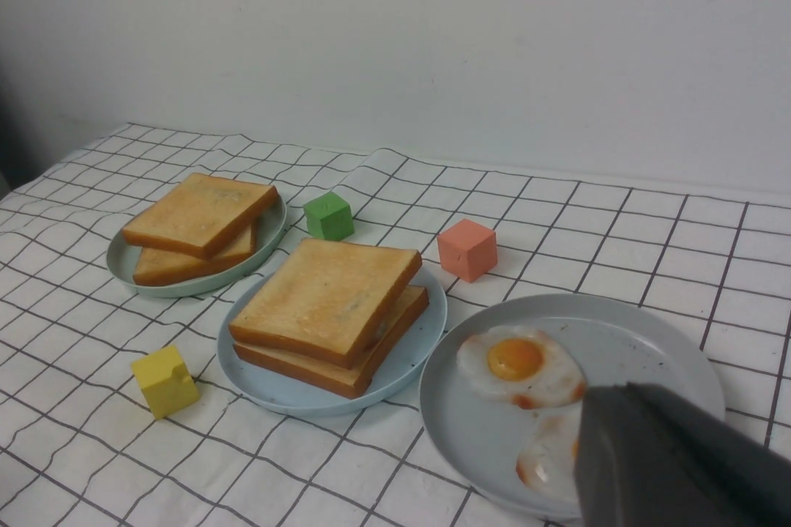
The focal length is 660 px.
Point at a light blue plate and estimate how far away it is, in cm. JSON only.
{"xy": [277, 392], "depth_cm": 50.6}
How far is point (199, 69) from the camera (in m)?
0.87
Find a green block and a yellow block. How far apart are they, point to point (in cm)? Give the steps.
Green block: pixel (329, 220), depth ~ 63.9 cm
Yellow block: pixel (160, 372), depth ~ 50.0 cm
Offset in the image plane ~ 17.4 cm
Depth offset = 63.9 - 50.0 = 13.9 cm
Total distance = sqrt(offset in the image plane**2 + depth offset**2) = sqrt(17.4**2 + 13.9**2) = 22.3 cm
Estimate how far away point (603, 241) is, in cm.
57.3
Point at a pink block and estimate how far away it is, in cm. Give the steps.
Location: (469, 240)
Edge pixels: (439, 235), (495, 263)
Size in pixels = sqrt((495 - 439)**2 + (263 - 235)**2) = 63 px
Physical size ~ 5.5 cm
Distance from the camera = focal length * physical size / size in pixels = 660 * 5.5 / 63 = 57.6 cm
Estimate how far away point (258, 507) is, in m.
0.43
